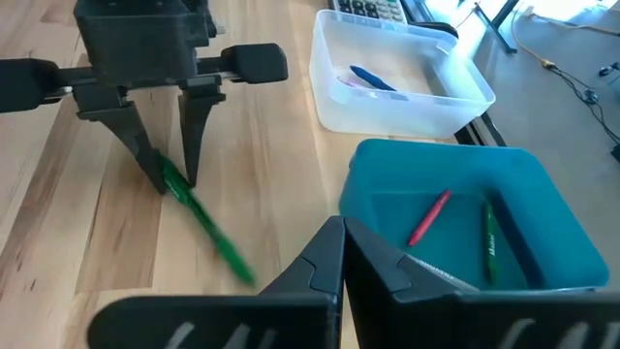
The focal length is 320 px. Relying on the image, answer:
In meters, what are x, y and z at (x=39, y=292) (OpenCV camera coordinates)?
(-0.169, 0.071, 0.190)

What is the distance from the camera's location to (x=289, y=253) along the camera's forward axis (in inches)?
9.74

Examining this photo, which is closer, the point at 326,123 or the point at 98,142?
the point at 98,142

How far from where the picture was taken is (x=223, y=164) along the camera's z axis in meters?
0.276

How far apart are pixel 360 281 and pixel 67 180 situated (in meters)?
0.249

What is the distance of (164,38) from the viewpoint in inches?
7.10

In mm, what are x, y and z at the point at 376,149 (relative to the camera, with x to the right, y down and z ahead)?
(48, -21, 252)

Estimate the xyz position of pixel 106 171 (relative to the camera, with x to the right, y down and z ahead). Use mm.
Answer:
(-164, -4, 244)

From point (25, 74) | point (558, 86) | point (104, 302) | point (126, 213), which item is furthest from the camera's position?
point (558, 86)

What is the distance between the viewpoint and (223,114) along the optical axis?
30.7 centimetres

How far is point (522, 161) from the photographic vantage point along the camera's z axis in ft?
0.971

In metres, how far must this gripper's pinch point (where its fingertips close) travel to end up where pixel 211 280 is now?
0.150

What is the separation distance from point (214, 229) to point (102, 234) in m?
0.075

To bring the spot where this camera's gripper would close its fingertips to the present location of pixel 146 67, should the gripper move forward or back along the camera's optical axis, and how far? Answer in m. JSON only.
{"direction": "forward", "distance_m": 0.077}

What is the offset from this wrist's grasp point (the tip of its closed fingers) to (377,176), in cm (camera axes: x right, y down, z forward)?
(4.5, -1.8, 17.3)

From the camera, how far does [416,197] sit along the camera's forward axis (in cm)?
31.0

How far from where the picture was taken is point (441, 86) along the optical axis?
0.409 m

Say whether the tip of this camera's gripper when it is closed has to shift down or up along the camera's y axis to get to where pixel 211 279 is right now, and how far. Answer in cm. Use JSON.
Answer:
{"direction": "down", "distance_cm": 5.5}

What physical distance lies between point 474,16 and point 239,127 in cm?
331.9

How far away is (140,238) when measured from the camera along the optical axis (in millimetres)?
223

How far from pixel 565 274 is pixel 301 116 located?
27.6 centimetres

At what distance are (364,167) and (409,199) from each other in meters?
0.071

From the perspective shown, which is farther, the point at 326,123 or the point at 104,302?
the point at 326,123

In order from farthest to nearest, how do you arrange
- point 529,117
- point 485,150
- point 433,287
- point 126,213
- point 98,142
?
point 529,117 > point 485,150 > point 98,142 > point 126,213 > point 433,287

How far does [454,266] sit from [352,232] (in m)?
0.229

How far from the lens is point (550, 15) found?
10.630 ft

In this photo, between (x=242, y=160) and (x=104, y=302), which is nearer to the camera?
(x=104, y=302)
